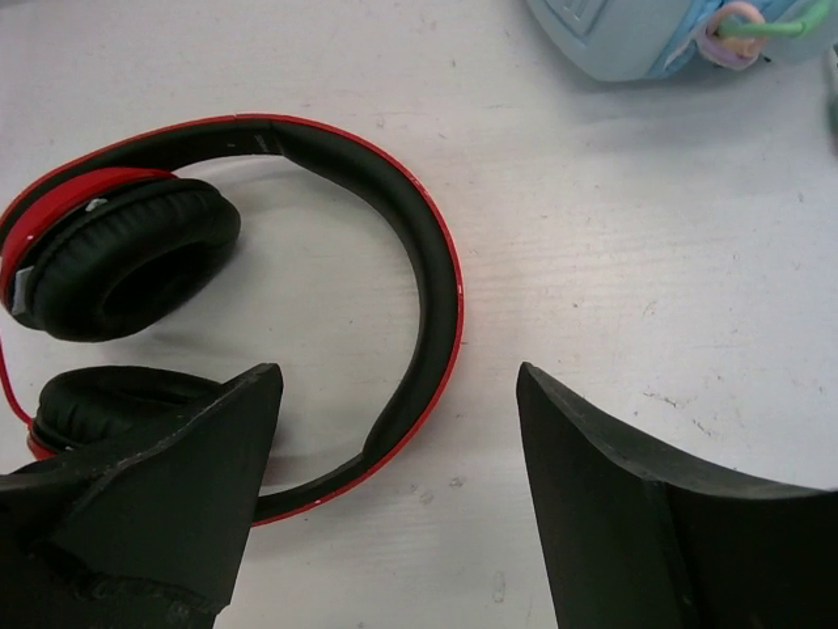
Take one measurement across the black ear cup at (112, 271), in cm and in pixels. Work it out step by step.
Physical span ≈ 8.4 cm
Opposite edges: (32, 315), (232, 206)
Span in pixels = √((232 - 32)² + (315 - 206)²) = 228 px
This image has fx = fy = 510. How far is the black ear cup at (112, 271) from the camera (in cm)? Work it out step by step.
Distance = focal length × physical span / span in pixels = 510 × 8.4 / 228 = 18.8 cm
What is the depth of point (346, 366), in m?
0.249
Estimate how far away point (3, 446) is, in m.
0.264
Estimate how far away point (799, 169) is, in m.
0.235
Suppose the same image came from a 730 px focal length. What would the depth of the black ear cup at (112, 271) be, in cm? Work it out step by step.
Distance = focal length × physical span / span in pixels = 730 × 8.4 / 228 = 26.9 cm
